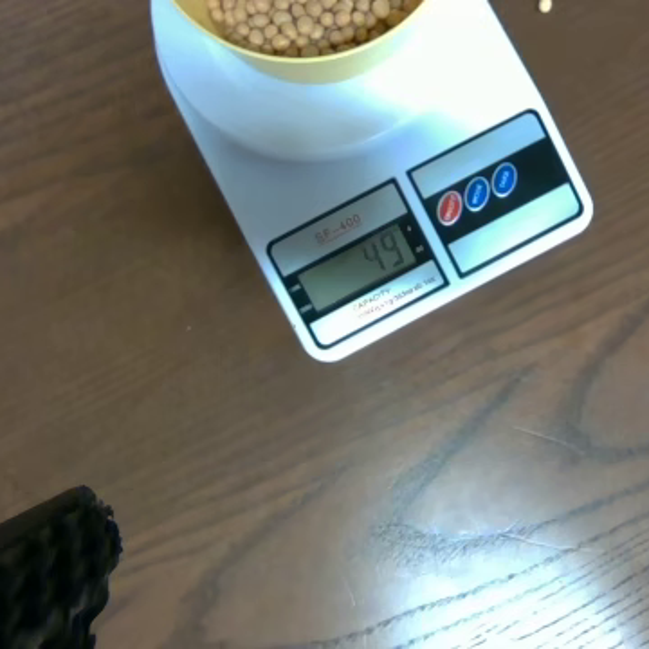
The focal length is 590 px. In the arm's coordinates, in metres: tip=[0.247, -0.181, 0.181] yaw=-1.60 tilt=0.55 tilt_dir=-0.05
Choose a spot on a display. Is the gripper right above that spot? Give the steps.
Display: at (379, 258)
Spot straight below the gripper: (390, 431)
Error right in the picture ≈ -0.006 m
Error up in the picture ≈ 0.080 m
Picture right, in the arm's axes = (cos(yaw), sin(yaw)) = (cos(-1.60), sin(-1.60)) = (-0.029, -1.000)
Picture up, in the arm's axes = (-sin(yaw), cos(yaw)) = (1.000, -0.029)
Move = error right × picture right + error up × picture up = -0.006 × (-0.029, -1.000) + 0.080 × (1.000, -0.029) = (0.080, 0.004) m
Target = tip + move = (0.247, -0.181) + (0.080, 0.004) = (0.327, -0.177) m
Distance to move = √(0.080² + 0.004²) = 0.080 m
Lined up (within 0.02 m)? 0.080 ≥ 0.02, so no
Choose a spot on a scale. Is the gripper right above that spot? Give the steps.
Scale: at (435, 195)
Spot straight below the gripper: (390, 431)
Error right in the picture ≈ 0.020 m
Error up in the picture ≈ 0.110 m
Picture right, in the arm's axes = (cos(yaw), sin(yaw)) = (cos(-1.60), sin(-1.60)) = (-0.029, -1.000)
Picture up, in the arm's axes = (-sin(yaw), cos(yaw)) = (1.000, -0.029)
Move = error right × picture right + error up × picture up = 0.020 × (-0.029, -1.000) + 0.110 × (1.000, -0.029) = (0.109, -0.023) m
Target = tip + move = (0.247, -0.181) + (0.109, -0.023) = (0.356, -0.204) m
Distance to move = √(0.109² + (-0.023)²) = 0.111 m
Lined up (within 0.02 m)? 0.111 ≥ 0.02, so no
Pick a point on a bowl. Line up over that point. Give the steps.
Bowl: at (330, 69)
Spot straight below the gripper: (390, 431)
Error right in the picture ≈ -0.025 m
Error up in the picture ≈ 0.143 m
Picture right, in the arm's axes = (cos(yaw), sin(yaw)) = (cos(-1.60), sin(-1.60)) = (-0.029, -1.000)
Picture up, in the arm's axes = (-sin(yaw), cos(yaw)) = (1.000, -0.029)
Move = error right × picture right + error up × picture up = -0.025 × (-0.029, -1.000) + 0.143 × (1.000, -0.029) = (0.144, 0.021) m
Target = tip + move = (0.247, -0.181) + (0.144, 0.021) = (0.391, -0.160) m
Distance to move = √(0.144² + 0.021²) = 0.146 m
Already lined up (within 0.02 m)? 0.146 ≥ 0.02, so no
